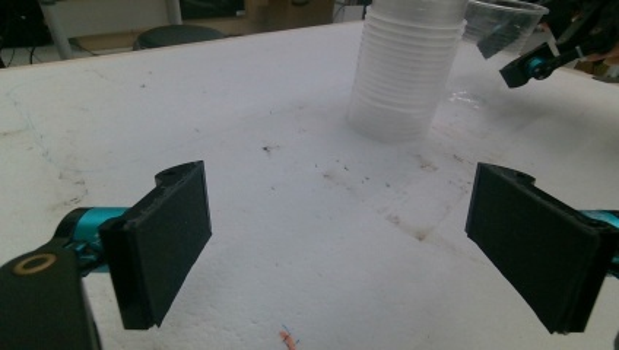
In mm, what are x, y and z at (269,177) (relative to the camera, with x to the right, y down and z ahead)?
(-26, 1, 205)

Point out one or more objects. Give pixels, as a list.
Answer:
- single clear cup [502, 24]

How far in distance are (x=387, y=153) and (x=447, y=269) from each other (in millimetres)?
105

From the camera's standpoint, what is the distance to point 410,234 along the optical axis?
177mm

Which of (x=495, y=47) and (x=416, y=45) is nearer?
(x=416, y=45)

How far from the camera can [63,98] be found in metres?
0.261

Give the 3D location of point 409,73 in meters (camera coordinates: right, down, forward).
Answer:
(0.069, -0.071, 0.220)

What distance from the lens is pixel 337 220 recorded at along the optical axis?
0.179m

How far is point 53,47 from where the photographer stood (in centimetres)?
144.8

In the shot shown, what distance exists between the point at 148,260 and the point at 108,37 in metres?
1.890

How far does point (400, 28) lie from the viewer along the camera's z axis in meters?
0.208

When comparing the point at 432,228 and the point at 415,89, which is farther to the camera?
the point at 415,89

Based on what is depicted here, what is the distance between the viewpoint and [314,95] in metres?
0.315

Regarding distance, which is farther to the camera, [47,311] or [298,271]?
[298,271]

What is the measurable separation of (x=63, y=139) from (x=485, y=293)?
274 mm

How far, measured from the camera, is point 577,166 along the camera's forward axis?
0.256 m

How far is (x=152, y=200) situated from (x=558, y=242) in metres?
0.092

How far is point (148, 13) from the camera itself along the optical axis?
155.4 cm
